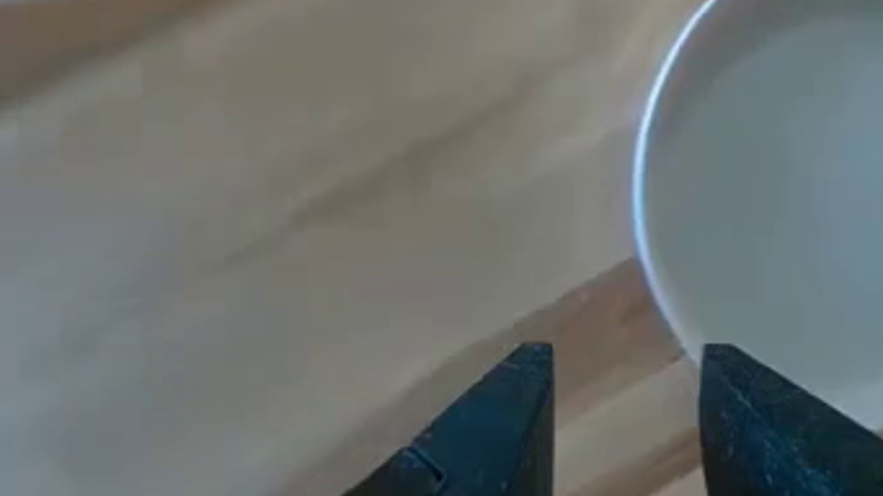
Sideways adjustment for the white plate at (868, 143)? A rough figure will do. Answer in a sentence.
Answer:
The left/right gap between the gripper fingers and the white plate at (868, 143) measures 109 mm right.
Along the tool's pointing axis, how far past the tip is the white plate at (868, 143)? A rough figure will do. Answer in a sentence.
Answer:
The along-axis distance from the fingertips to the white plate at (868, 143) works out to 222 mm.
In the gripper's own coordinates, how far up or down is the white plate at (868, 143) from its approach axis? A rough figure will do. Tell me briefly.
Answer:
It's 21 mm down in the gripper's frame.
